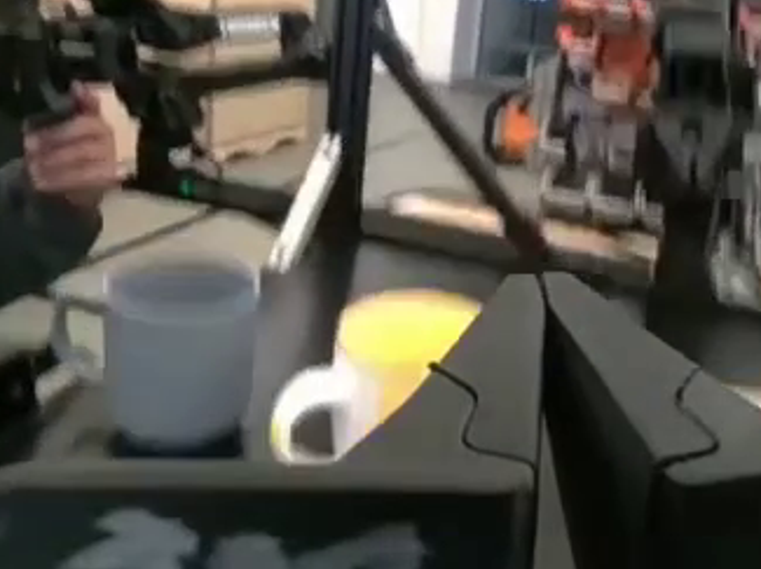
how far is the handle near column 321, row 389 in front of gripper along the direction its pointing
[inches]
8.0in ahead.
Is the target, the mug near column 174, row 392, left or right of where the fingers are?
Left for the mug near column 174, row 392.
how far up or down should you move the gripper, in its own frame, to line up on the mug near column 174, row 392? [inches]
Go 7.9in down.
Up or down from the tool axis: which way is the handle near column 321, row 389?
Move down.
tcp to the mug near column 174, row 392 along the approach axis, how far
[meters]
0.249m from the fingertips.
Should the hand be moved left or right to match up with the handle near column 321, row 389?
Left, I think.
